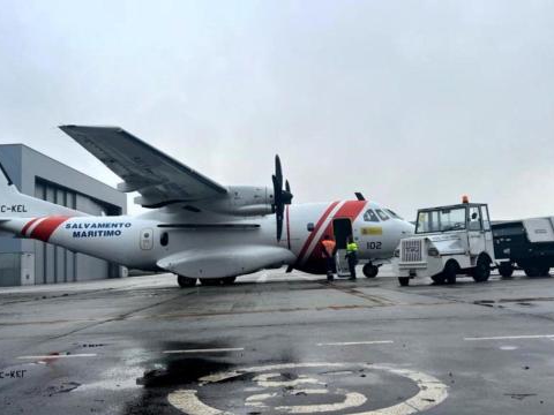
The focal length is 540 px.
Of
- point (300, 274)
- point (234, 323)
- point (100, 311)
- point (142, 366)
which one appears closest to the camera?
point (142, 366)

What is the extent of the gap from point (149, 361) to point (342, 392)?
247 cm

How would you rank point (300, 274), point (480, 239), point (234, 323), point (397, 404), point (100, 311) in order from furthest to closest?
1. point (300, 274)
2. point (480, 239)
3. point (100, 311)
4. point (234, 323)
5. point (397, 404)

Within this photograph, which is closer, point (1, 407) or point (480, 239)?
point (1, 407)

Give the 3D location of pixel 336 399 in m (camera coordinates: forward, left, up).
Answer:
(4.14, -0.45, -1.45)

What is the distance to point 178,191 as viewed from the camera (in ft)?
63.9

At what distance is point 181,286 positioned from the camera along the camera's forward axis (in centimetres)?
2159

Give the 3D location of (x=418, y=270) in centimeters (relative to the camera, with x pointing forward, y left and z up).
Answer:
(1710, -438, -195)

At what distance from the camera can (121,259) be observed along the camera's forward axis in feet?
72.1

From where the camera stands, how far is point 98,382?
16.3 ft

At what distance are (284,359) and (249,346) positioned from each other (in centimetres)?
95

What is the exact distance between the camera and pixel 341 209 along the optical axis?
72.5 ft

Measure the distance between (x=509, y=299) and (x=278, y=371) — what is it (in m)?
7.96

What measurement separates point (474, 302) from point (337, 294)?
3.99 meters

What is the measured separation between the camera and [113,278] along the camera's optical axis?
59808 millimetres

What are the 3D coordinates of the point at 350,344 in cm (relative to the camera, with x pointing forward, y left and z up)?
(657, -88, -164)

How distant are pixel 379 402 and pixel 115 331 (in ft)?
18.6

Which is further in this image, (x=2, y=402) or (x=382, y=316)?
(x=382, y=316)

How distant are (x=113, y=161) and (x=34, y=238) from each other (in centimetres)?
727

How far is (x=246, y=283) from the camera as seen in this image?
2357cm

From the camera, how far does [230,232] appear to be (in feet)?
70.1

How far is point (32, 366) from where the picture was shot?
5.90 meters
